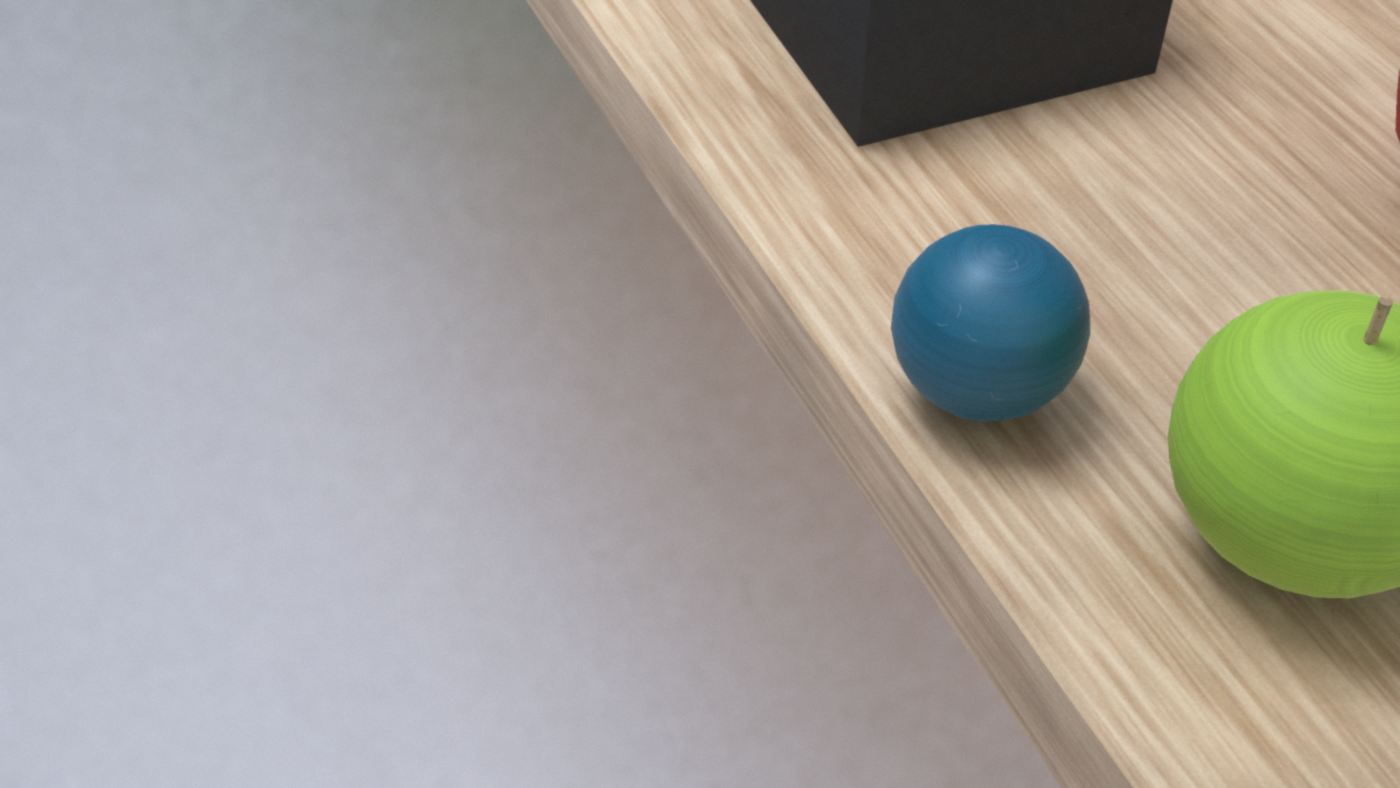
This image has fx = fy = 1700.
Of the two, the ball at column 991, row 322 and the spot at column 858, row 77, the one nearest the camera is the ball at column 991, row 322.
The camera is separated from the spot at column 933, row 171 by 44.0 cm.
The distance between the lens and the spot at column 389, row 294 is 131.2 cm.
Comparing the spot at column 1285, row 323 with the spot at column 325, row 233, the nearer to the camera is the spot at column 1285, row 323.
